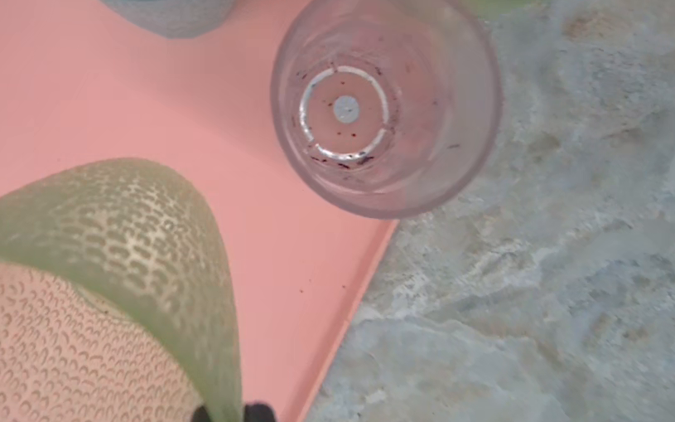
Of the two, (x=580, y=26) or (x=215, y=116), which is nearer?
(x=215, y=116)

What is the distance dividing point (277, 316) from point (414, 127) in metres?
0.113

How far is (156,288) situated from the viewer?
93mm

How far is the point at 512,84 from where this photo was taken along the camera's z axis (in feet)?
1.023

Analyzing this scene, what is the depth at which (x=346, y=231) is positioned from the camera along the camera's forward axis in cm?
30.0

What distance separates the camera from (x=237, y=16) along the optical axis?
281 millimetres

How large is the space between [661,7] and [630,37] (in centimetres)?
2.2

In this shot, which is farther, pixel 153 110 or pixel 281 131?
pixel 153 110

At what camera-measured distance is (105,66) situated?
0.272m

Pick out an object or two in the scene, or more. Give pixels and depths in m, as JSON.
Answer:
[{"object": "tray", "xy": [12, 87], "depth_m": 0.265}]

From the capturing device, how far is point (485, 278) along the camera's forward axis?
31.7cm

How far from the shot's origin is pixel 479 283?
0.317 m

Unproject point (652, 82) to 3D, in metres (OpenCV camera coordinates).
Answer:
(0.160, -0.066, 0.323)

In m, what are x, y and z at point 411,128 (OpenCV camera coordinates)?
(0.033, -0.039, 0.279)

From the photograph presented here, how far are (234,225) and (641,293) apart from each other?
0.211m

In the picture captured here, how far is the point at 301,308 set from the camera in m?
0.299

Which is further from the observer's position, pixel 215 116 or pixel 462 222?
pixel 462 222

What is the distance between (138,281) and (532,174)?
0.263m
